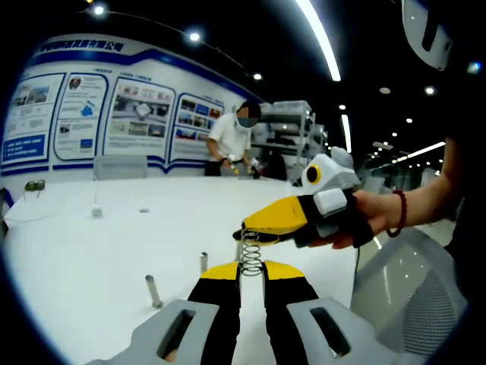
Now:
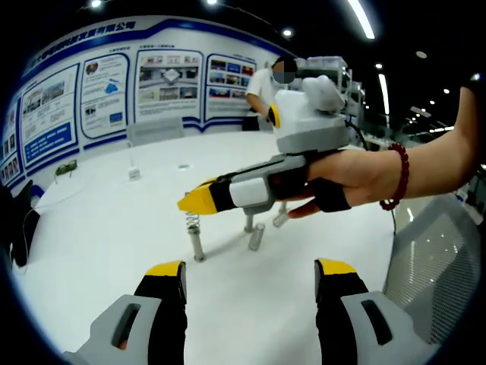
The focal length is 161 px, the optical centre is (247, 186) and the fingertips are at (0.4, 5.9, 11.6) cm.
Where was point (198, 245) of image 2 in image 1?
[155, 293]
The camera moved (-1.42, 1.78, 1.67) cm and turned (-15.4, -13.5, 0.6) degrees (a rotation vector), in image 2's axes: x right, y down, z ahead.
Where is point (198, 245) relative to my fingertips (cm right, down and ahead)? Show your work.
In image 1: (155, 293)
Lens distortion: too large to triangulate
Depth by eye ≈ 18.6 cm
Right of the camera ≈ -6.1 cm
Down from the camera ≈ 7.4 cm
Offset = (right, down, depth) - fingertips = (-6.1, 7.4, 18.6) - (0.4, 5.9, 11.6) = (-6.5, 1.5, 7.0) cm
Would closing now pinch that exact spot? no
